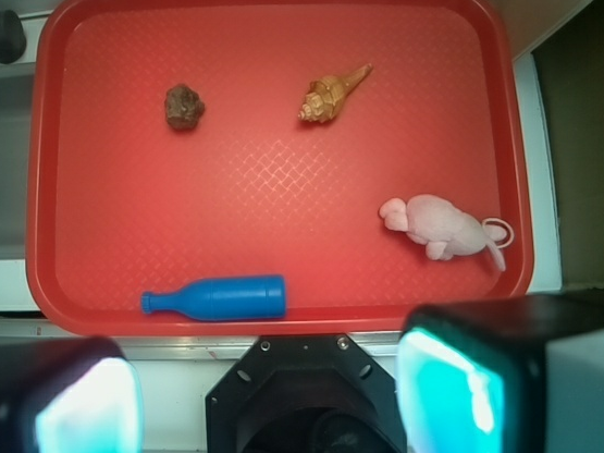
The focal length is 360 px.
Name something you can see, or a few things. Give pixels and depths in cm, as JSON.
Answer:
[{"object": "rock", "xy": [185, 106], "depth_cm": 28.0}, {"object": "red textured plastic tray", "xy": [269, 215], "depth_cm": 29.4}]

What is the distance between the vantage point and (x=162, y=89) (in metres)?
0.30

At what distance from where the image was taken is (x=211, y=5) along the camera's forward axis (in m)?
0.31

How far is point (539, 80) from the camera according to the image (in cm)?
32.6

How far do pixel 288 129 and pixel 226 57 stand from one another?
84 millimetres

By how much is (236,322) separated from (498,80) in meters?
0.30

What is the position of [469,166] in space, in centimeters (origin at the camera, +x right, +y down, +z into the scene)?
(14.2, -5.1, 30.9)

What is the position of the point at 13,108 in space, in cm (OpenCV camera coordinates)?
(-26.6, -11.0, 29.7)

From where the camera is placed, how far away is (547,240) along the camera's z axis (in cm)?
31.4

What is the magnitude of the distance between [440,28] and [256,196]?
0.733 feet

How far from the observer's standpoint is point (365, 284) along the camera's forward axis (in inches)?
11.51

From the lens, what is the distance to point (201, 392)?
279 millimetres

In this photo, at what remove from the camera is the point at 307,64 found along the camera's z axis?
12.19 inches

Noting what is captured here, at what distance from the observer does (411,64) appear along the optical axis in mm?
316

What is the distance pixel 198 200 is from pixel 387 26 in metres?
0.23
